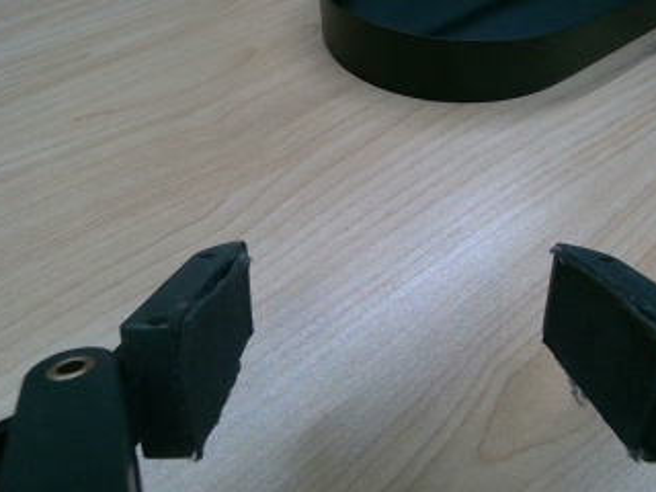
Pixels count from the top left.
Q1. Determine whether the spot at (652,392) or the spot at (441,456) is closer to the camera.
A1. The spot at (652,392).

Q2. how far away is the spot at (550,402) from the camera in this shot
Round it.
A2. About 12 cm.

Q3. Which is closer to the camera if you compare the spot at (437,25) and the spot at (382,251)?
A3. The spot at (382,251).

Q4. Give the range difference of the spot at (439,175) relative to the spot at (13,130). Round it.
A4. About -4 cm.

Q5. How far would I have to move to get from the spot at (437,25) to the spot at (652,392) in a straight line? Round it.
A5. About 23 cm.

